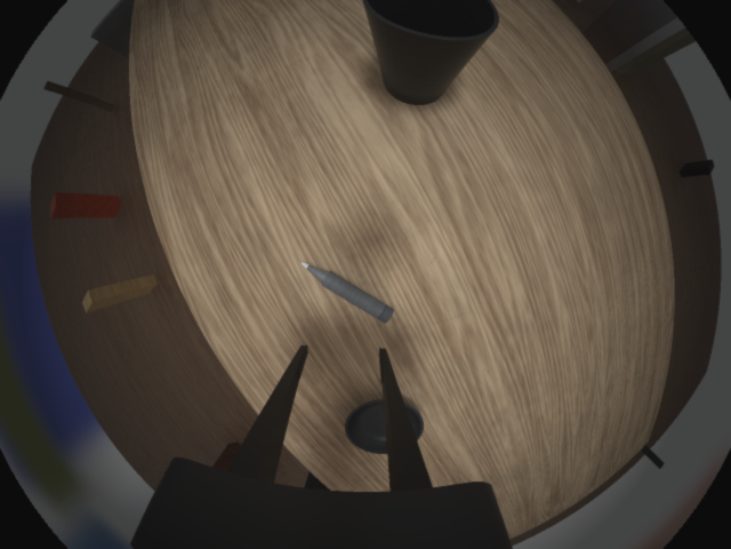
### What's the z-distance of the marker seen at (352,293) from the camera? Reply in plain English.
It's roughly 21.3 centimeters from the lens.

### Let me know the depth of the bowl seen at (372,428). Reply in plain English.
About 24.6 centimeters.

### Is the point at (633,227) at a shallower depth than the point at (479,17)?
no

### Any idea how far the marker seen at (352,293) is from the bowl seen at (372,428)? Reply in plain English.
Around 16.1 centimeters.

### Is the cup seen at (425,55) nearer the camera than the point at (491,151), or is it the reverse? Reply in plain English.
Should be the cup seen at (425,55).

### Checking: how far is the point at (530,440) from my camera right now? Reply in plain English.
About 24.8 centimeters from the camera.

### Compute the depth of the point at (319,32) in camera coordinates. Reply in plain English.
Estimated at 18.6 centimeters.

